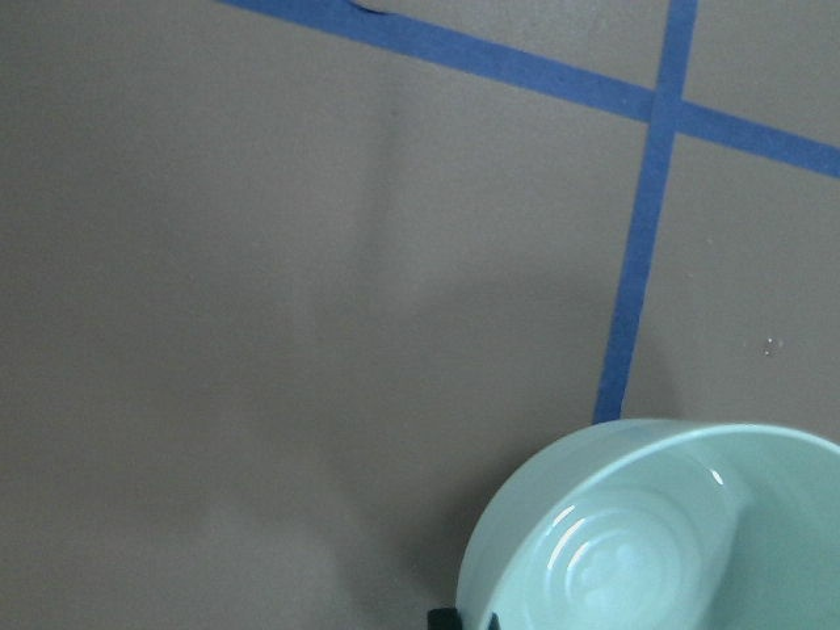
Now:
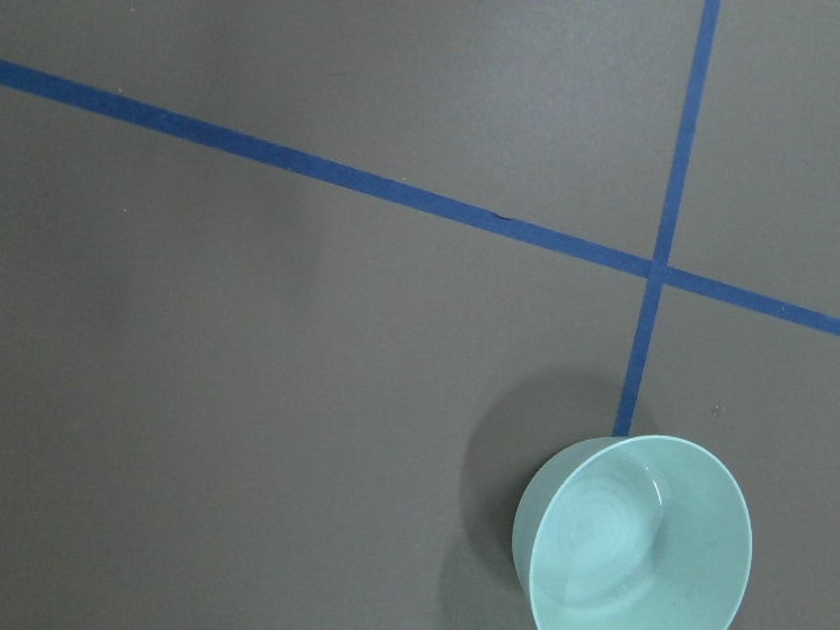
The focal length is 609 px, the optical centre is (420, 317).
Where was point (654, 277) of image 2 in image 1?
[659, 121]
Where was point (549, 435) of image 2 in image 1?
[488, 407]
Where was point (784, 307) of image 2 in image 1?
out of view
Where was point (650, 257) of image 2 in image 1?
[652, 86]
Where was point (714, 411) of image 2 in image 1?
[766, 346]
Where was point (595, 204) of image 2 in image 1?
out of view
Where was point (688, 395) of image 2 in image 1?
[723, 323]
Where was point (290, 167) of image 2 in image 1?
out of view
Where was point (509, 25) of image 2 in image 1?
out of view
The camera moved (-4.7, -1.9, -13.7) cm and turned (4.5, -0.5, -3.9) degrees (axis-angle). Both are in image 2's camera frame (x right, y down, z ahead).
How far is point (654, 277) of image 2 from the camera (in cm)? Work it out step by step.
Same point in image 1: (659, 121)
Lens distortion: small
With the camera's turn undone = (659, 121) rotated by (-4.5, 0.5, 3.9) degrees = (671, 188)
Shift in y = 188 - 277 = -89 px
Pixels from centre = 188 - 317 = -129 px
Depth = (focal length · move down - pixels from centre · move ahead) / shift = (609 · (-1.9) - (-129) · (-13.7)) / (-89) = (-1157.1 - 1767.3) / (-89) = -2924.4 / (-89) = 32.9 cm
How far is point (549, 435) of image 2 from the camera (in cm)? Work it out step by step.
Same point in image 1: (488, 407)
Lens distortion: small
With the camera's turn undone = (488, 407) rotated by (-4.5, 0.5, 3.9) degrees = (486, 461)
Shift in x = 486 - 549 = -63 px
Pixels from centre = 486 - 420 = 66 px
Depth = (focal length · move right - pixels from centre · move ahead) / shift = (609 · (-4.7) - 66 · (-13.7)) / (-63) = (-2862.3 - (-904.2)) / (-63) = -1958.1 / (-63) = 31.1 cm
